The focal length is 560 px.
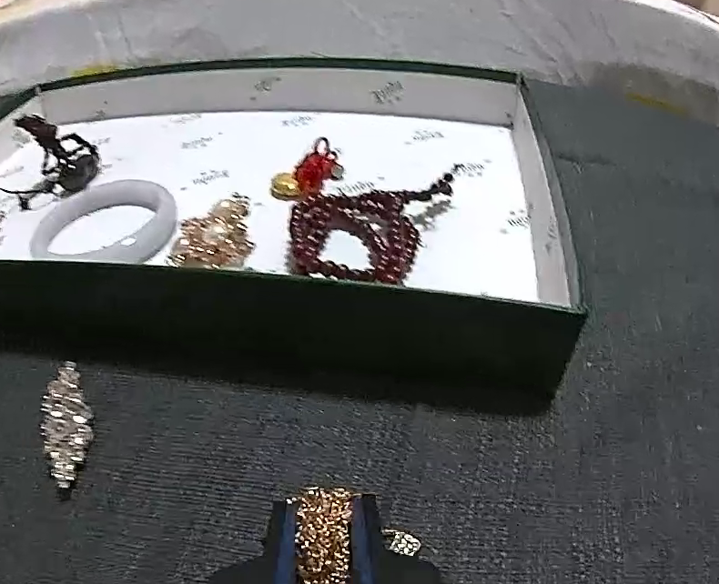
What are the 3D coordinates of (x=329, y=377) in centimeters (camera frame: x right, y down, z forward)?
(-0.9, 2.6, 16.9)

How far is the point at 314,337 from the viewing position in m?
0.162

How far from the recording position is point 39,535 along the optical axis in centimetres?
12.4

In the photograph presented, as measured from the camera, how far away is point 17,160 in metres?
0.314

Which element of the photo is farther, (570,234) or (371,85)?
(371,85)

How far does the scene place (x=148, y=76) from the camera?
33.1 cm

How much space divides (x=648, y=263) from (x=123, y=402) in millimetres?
211

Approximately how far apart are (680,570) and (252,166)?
252 mm

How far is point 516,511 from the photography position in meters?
0.134

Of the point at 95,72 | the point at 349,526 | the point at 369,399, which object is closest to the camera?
the point at 349,526

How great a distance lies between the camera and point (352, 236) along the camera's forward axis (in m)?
0.222

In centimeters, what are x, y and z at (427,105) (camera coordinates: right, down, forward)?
(4.1, -11.2, 31.8)

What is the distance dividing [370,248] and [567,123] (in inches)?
9.26

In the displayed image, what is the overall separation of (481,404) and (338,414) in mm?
43

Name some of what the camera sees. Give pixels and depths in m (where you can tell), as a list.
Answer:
- green tray (208, 306): 0.160 m
- white bangle (104, 215)
- crystal brooch (67, 419): 0.148 m

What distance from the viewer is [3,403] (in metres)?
0.160

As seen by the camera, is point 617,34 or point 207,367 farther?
point 617,34

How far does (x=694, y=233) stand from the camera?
0.783 feet
